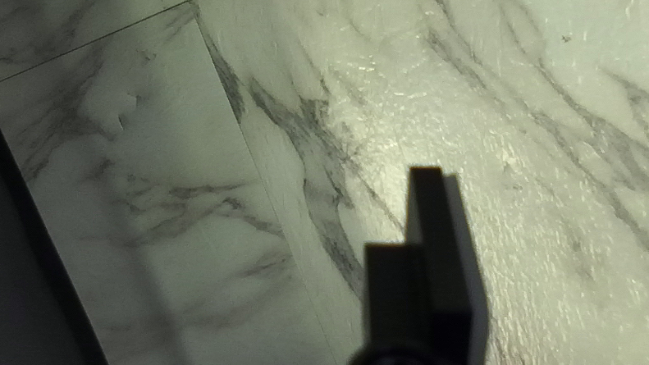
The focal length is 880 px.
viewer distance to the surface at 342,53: 52 centimetres
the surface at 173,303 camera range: 58 centimetres
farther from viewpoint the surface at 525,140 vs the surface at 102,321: the surface at 102,321
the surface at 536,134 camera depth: 50 centimetres
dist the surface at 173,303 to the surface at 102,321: 5 centimetres
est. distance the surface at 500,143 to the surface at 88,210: 27 centimetres
